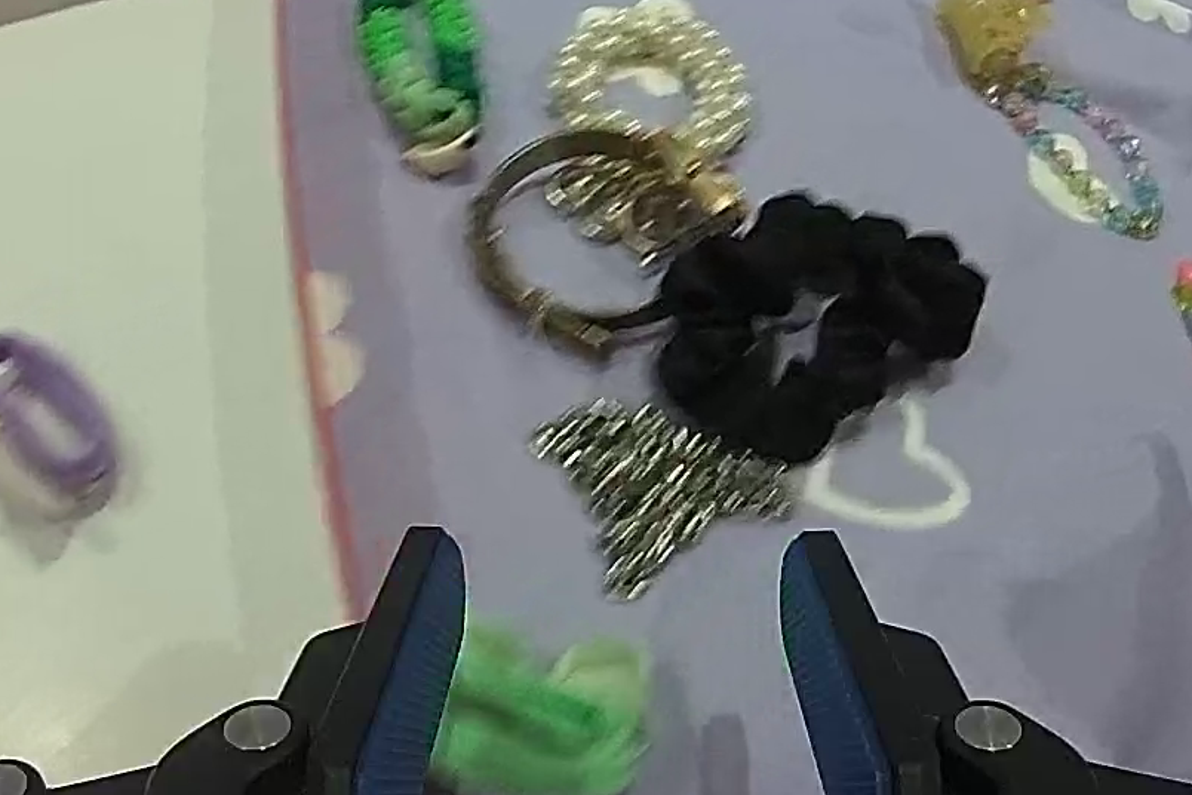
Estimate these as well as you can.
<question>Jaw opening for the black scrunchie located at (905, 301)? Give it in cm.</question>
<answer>4.8cm</answer>
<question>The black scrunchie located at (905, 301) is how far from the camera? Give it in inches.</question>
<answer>7.9in</answer>
